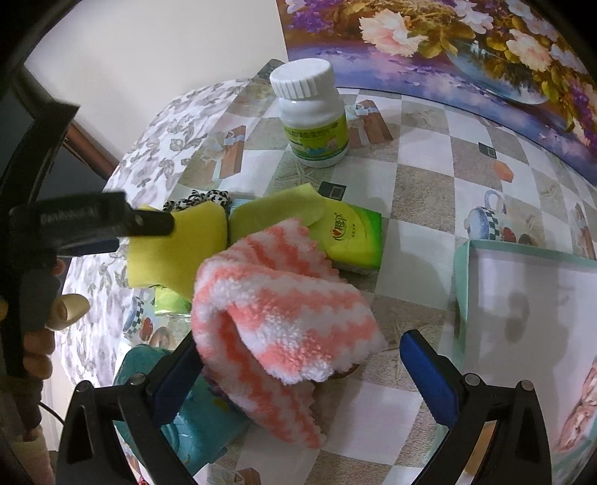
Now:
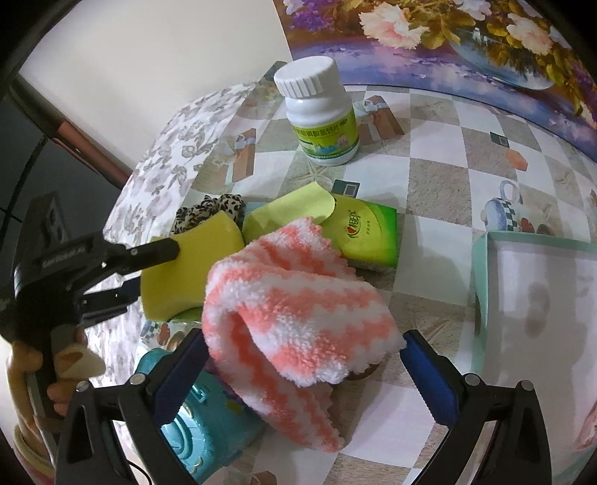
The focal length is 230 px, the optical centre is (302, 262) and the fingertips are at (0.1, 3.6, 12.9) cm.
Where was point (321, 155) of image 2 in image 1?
[310, 156]
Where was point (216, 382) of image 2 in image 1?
[202, 379]
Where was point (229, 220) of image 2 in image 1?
[215, 215]
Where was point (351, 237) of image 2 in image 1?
[336, 239]
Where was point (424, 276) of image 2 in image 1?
[406, 280]
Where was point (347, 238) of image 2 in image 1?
[332, 241]
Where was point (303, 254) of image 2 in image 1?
[290, 255]
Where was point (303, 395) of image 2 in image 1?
[287, 392]
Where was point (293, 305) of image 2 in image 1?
[281, 305]
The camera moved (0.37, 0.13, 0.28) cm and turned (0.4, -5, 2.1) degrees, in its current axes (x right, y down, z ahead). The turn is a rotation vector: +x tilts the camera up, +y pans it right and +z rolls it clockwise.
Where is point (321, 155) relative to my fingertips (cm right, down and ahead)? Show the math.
In image 1: (310, 156)
Lens distortion: small
Without the rotation = (310, 156) rotated by (-0.4, 5, -2.1) degrees = (326, 157)
Parallax in x = 326 − 321 = 5 px, too small to triangulate
Estimated depth ≈ 19.9 cm
Right of the camera ≈ 1.8 cm
Down from the camera ≈ -10.2 cm
Offset = (right, down, depth) − fingertips = (1.8, -10.2, 19.9) − (0.1, 3.6, 12.9) = (1.7, -13.8, 7.0) cm
Would the fingertips close on that exact spot? no
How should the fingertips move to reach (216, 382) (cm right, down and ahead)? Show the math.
In image 1: (202, 379)
Lens distortion: too large to triangulate
Estimated depth ≈ 12.0 cm
Right of the camera ≈ -5.3 cm
Down from the camera ≈ 7.4 cm
Offset = (right, down, depth) − fingertips = (-5.3, 7.4, 12.0) − (0.1, 3.6, 12.9) = (-5.4, 3.8, -0.9) cm
Would the fingertips close on that exact spot? no
